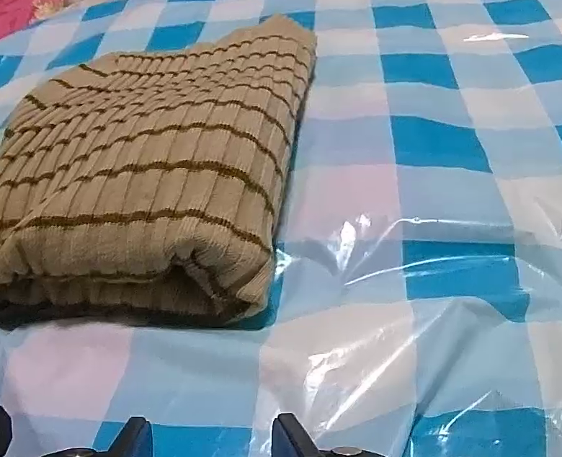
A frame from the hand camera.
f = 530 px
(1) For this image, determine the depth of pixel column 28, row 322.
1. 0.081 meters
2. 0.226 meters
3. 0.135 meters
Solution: 2
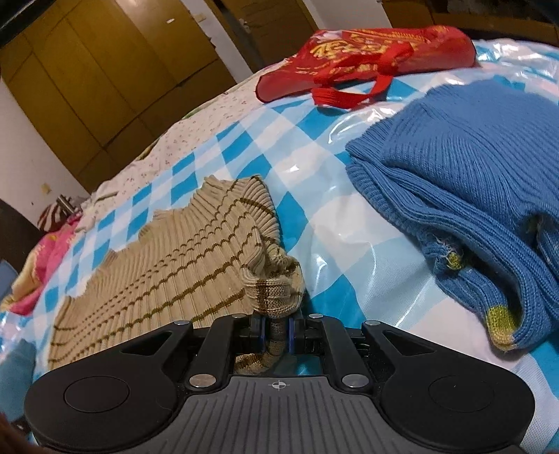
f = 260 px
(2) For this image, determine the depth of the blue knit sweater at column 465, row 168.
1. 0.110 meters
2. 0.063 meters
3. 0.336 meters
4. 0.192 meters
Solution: 1
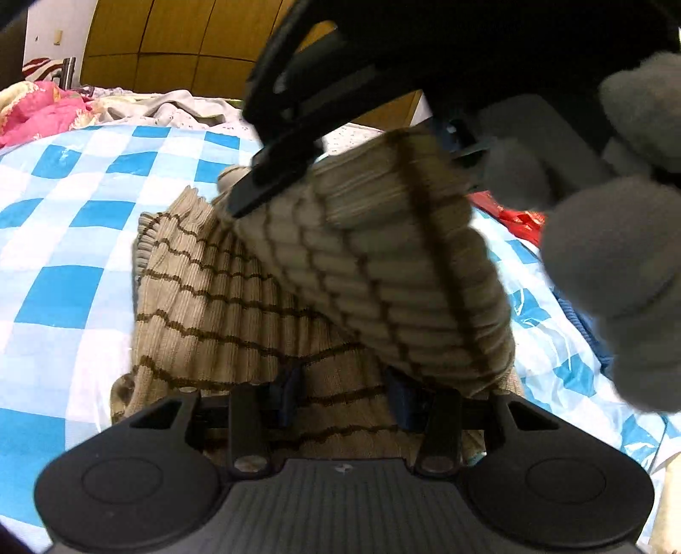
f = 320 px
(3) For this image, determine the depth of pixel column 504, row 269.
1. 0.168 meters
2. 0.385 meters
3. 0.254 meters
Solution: 2
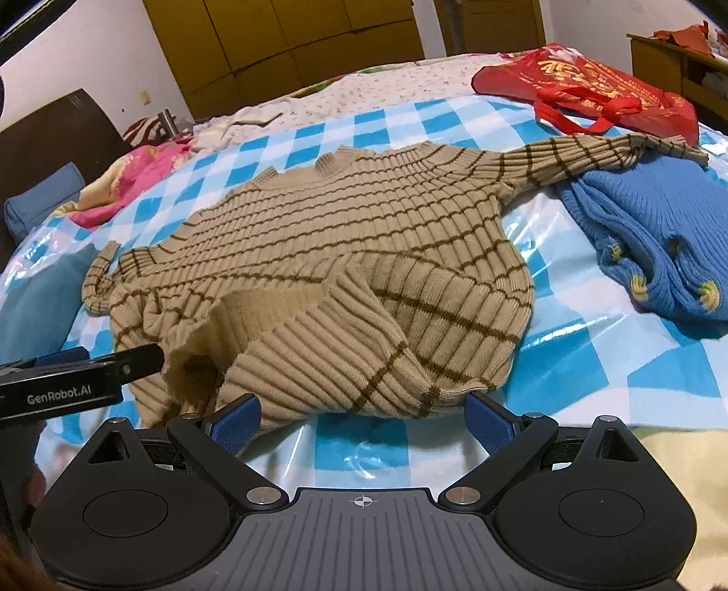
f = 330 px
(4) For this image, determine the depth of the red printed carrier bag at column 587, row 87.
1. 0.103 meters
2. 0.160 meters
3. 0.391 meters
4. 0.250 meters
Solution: 3
